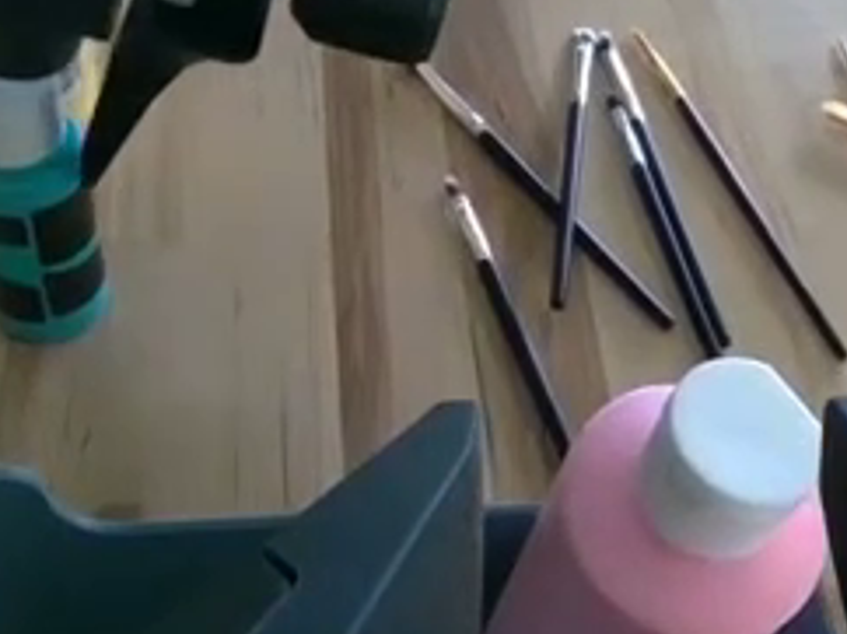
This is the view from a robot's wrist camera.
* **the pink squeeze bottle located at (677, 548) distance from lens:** 18.8 cm
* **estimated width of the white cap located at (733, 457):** 3.1 cm
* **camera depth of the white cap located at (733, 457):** 17.6 cm
